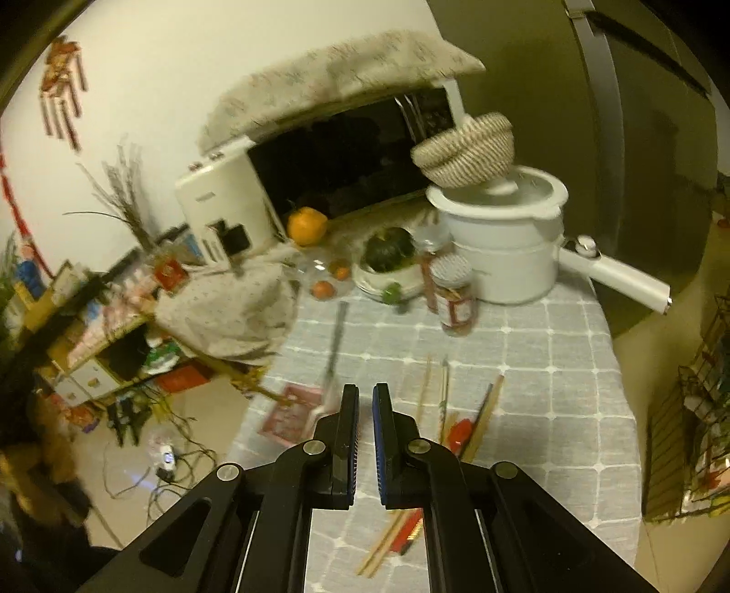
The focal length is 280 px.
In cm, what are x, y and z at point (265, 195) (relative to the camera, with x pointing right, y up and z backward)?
(-21.5, 26.7, -52.8)

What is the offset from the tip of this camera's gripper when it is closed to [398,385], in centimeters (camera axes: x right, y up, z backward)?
(4.4, -5.7, -26.7)

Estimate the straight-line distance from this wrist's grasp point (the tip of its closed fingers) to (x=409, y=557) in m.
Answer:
0.239

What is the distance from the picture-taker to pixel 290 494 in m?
0.060

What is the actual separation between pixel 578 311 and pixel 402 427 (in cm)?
43.4

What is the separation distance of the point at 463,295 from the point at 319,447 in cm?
33.2

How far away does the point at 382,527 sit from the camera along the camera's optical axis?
0.255m

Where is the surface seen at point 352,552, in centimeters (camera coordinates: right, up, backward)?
(-1.6, -26.3, -23.8)

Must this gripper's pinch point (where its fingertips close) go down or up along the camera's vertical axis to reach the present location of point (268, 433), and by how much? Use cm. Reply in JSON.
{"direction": "down", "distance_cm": 9.1}

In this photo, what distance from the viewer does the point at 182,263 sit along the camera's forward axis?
2.303 feet

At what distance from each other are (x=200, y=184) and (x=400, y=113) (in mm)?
480

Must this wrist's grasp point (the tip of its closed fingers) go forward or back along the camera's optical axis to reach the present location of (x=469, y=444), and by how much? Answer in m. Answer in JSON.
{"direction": "forward", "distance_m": 0.169}

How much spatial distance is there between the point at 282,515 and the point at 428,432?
1.016 ft

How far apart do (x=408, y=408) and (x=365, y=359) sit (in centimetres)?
11.6

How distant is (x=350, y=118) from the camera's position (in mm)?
451

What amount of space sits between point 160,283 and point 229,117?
0.519m

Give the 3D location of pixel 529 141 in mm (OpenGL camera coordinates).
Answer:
(385, 424, -482)

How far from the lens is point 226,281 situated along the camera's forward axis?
0.669m

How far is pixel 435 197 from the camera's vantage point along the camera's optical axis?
40.2 centimetres

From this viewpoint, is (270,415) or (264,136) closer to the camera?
(270,415)

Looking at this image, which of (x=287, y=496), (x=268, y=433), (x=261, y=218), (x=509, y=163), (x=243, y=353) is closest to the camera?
(x=287, y=496)

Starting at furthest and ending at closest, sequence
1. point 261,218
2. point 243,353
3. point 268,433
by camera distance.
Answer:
point 243,353 > point 261,218 > point 268,433

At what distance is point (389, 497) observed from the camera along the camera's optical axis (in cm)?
6.5

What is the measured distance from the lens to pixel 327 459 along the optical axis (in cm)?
7.8

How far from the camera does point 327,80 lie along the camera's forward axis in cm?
38.0

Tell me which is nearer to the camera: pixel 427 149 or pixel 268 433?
pixel 268 433

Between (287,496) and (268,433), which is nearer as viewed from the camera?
(287,496)
